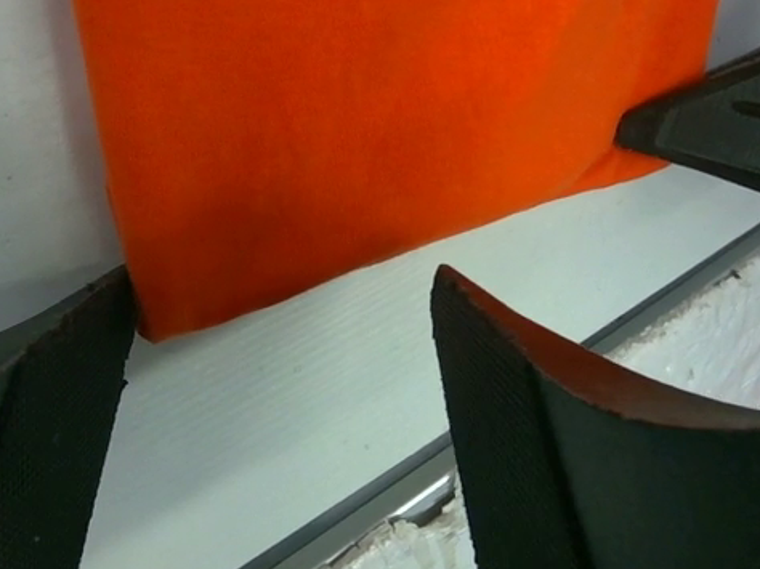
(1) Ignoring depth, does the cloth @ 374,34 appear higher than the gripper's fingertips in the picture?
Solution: Yes.
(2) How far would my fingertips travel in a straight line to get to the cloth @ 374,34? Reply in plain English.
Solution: About 6.9 cm.
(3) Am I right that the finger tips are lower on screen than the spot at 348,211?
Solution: Yes.
